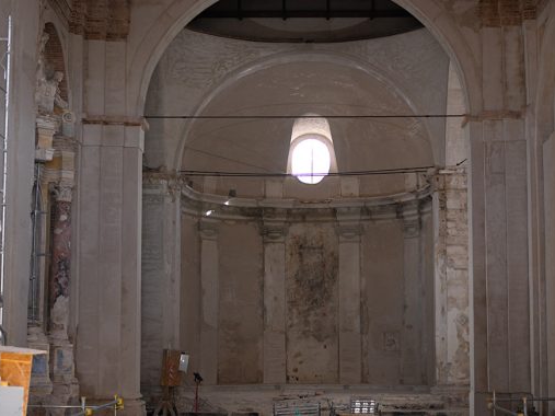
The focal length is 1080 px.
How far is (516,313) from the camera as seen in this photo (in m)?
19.5

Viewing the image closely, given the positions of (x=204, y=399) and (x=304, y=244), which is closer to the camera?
(x=204, y=399)

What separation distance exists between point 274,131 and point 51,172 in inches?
481

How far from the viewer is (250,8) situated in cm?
2663

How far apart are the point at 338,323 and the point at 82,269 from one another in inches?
490

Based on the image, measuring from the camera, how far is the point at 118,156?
20.2 meters

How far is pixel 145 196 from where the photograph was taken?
25824mm

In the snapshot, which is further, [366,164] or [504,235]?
[366,164]

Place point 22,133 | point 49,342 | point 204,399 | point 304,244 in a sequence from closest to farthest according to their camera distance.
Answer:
point 22,133 → point 49,342 → point 204,399 → point 304,244

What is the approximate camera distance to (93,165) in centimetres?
2008

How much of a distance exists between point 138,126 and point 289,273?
1191 centimetres

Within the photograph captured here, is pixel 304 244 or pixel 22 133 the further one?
pixel 304 244

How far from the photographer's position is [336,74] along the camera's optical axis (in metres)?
28.5

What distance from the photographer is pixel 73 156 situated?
19.7 m

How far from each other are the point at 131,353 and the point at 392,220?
1229 cm

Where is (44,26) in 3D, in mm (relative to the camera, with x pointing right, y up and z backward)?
(-3950, 3071, -18519)

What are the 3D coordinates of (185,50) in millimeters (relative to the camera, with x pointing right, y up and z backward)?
(-2240, 3829, -26513)

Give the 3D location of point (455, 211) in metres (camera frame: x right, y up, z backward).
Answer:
(4.29, -0.09, -25.93)

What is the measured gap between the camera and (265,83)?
28.7m

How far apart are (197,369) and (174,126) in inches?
277

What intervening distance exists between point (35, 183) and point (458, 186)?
10.9m

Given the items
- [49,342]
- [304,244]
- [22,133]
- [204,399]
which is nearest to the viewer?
[22,133]

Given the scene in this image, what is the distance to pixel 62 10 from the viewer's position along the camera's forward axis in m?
19.4
